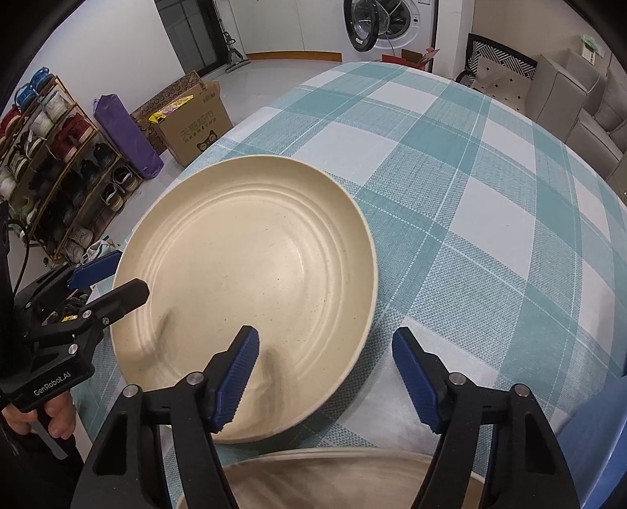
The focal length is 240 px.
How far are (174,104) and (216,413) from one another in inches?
45.48

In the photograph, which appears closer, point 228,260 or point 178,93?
point 228,260

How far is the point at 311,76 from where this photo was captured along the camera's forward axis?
47.59 inches

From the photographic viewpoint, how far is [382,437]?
110 millimetres

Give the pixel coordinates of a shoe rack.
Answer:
(58,167)

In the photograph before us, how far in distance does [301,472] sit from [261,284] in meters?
0.12

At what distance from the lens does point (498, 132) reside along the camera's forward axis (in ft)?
0.66

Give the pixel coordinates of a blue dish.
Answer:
[596,461]

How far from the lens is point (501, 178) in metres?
0.17

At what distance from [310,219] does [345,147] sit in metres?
0.10

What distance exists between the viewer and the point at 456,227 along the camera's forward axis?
15.7cm

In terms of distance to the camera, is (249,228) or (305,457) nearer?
(305,457)

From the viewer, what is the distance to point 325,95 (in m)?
0.25

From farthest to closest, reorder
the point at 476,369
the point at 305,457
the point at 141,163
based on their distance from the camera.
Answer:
1. the point at 141,163
2. the point at 476,369
3. the point at 305,457

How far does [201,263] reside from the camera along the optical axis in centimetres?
16.1

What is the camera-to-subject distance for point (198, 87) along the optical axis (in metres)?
0.74

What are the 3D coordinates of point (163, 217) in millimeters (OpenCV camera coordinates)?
(-138, -46, 167)

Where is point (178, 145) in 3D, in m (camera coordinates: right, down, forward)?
(-0.635, -0.541, 0.789)
